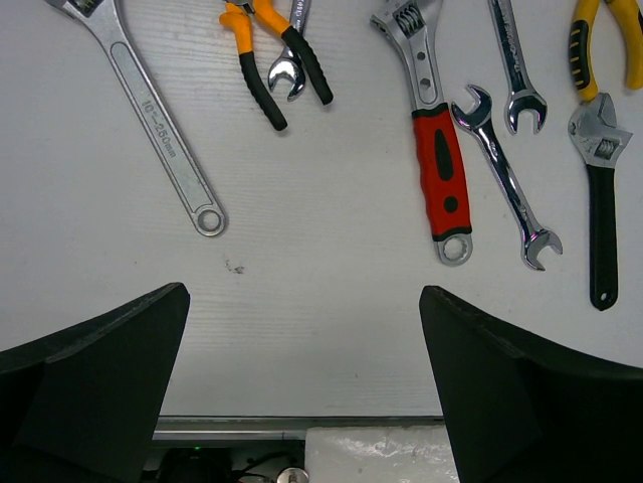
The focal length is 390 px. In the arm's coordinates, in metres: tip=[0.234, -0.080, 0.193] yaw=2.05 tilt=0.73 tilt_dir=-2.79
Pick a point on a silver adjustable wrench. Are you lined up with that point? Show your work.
Silver adjustable wrench: at (195, 188)
Where the gripper would land if lowered straight down: (288, 233)
Offset right in the picture ≈ -0.072 m
Offset up in the picture ≈ 0.037 m
Picture right, in the arm's axes = (cos(yaw), sin(yaw)) = (cos(2.05), sin(2.05)) = (-0.461, 0.887)
Picture up, in the arm's axes = (-sin(yaw), cos(yaw)) = (-0.887, -0.461)
Move = offset right × picture right + offset up × picture up = -0.072 × (-0.461, 0.887) + 0.037 × (-0.887, -0.461) = (0.000, -0.081) m
Target = tip + move = (0.234, -0.080) + (0.000, -0.081) = (0.234, -0.161) m
Distance to move = √(0.000² + (-0.081)²) = 0.081 m
Lined up (within 0.02 m)? 0.081 ≥ 0.02, so no
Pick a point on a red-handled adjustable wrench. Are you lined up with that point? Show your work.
Red-handled adjustable wrench: at (407, 22)
Where the gripper would land if lowered straight down: (288, 233)
Offset right in the picture ≈ 0.089 m
Offset up in the picture ≈ 0.161 m
Picture right, in the arm's axes = (cos(yaw), sin(yaw)) = (cos(2.05), sin(2.05)) = (-0.461, 0.887)
Picture up, in the arm's axes = (-sin(yaw), cos(yaw)) = (-0.887, -0.461)
Move = offset right × picture right + offset up × picture up = 0.089 × (-0.461, 0.887) + 0.161 × (-0.887, -0.461) = (-0.184, 0.005) m
Target = tip + move = (0.234, -0.080) + (-0.184, 0.005) = (0.050, -0.075) m
Distance to move = √((-0.184)² + 0.005²) = 0.184 m
Lined up (within 0.02 m)? 0.184 ≥ 0.02, so no
